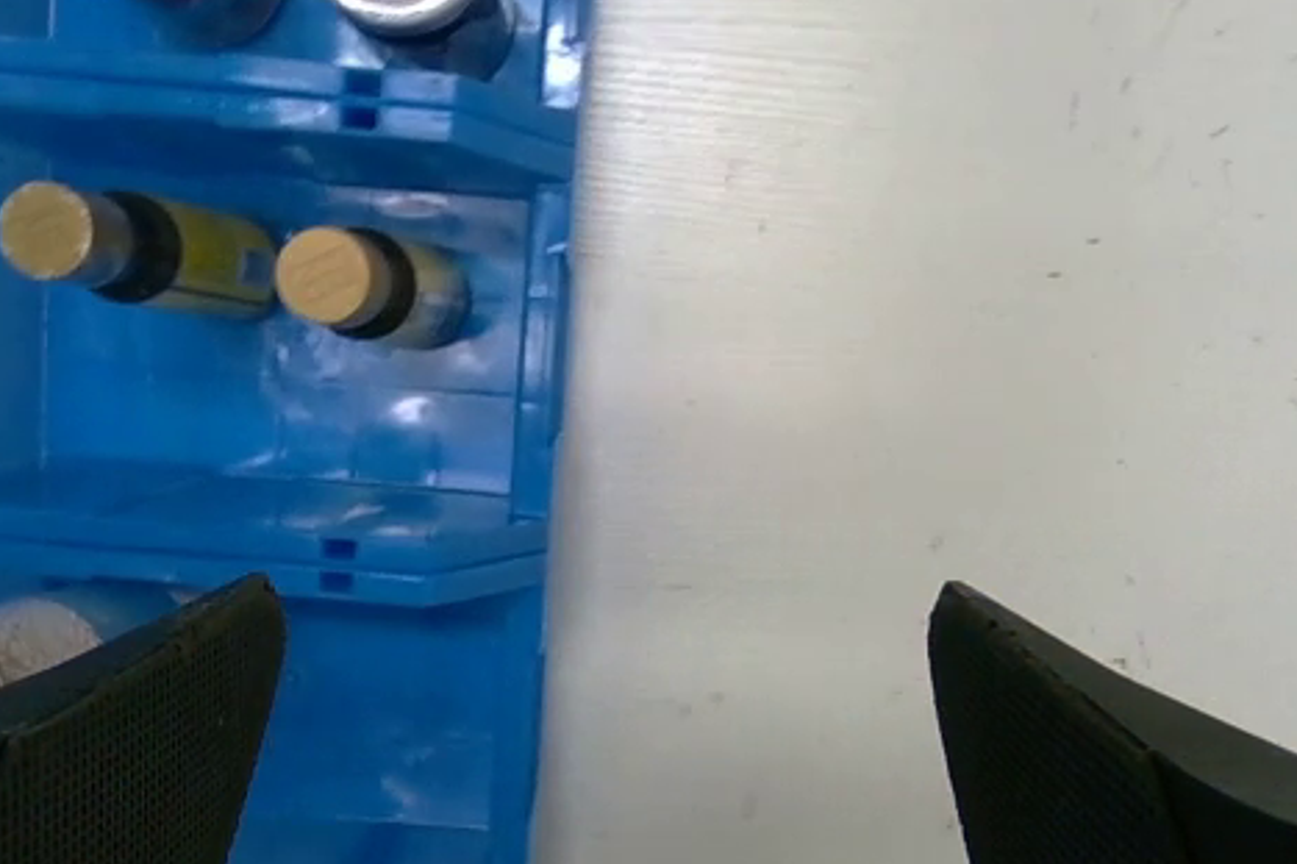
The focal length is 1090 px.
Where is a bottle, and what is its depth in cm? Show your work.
Location: (137, 248)
Endpoints: (129, 300), (144, 198)
Apparent size = √((144 - 129)² + (300 - 198)²) = 103 px
True size ≈ 3.2 cm
Depth = focal length · true size / apparent size = 1090 · 3.2 / 103 = 33.9 cm
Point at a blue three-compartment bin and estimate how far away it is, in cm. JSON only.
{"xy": [31, 440], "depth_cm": 45.5}
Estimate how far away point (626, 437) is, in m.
0.47
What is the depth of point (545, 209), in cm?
40.6
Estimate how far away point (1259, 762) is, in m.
0.09
